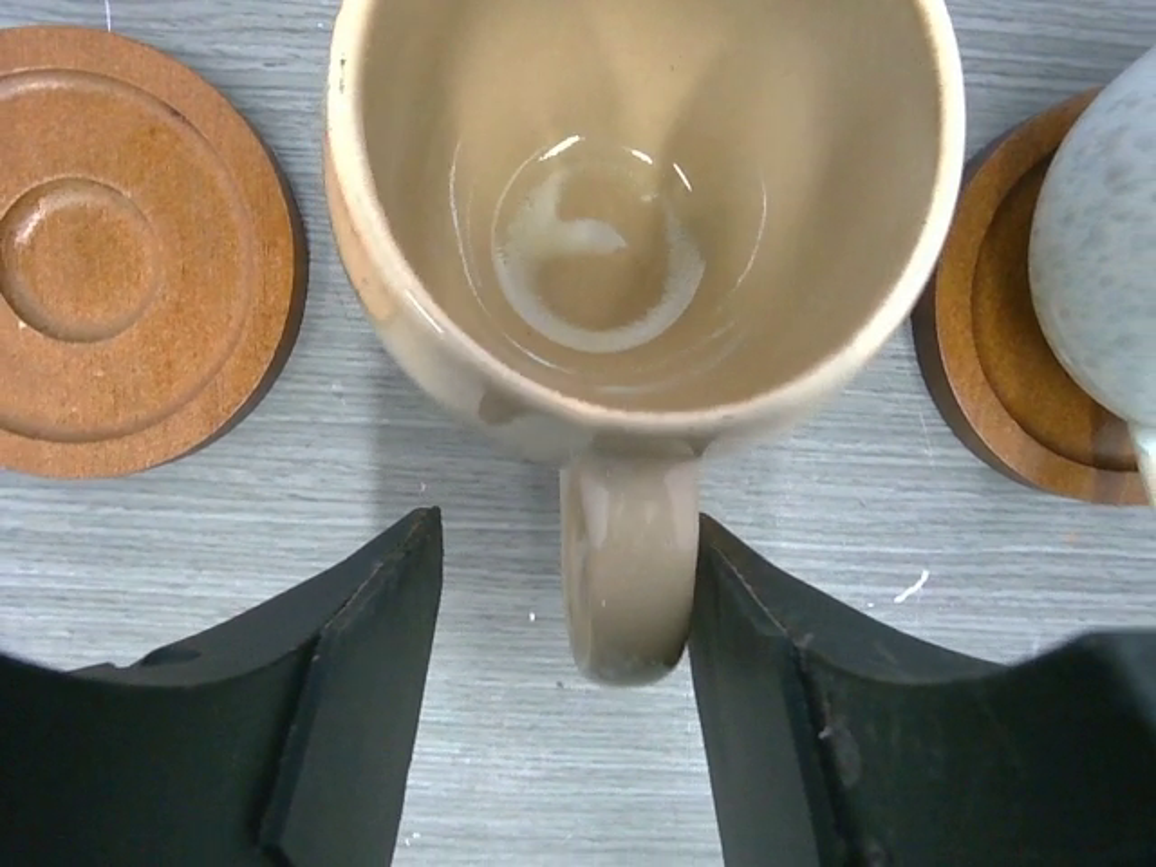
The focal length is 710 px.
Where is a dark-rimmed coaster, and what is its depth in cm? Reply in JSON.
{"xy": [1001, 389], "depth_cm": 18.5}
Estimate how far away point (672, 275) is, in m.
0.172
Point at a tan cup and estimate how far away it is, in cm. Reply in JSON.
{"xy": [636, 226], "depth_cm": 17.2}
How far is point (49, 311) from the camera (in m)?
0.177
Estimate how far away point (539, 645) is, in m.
0.195
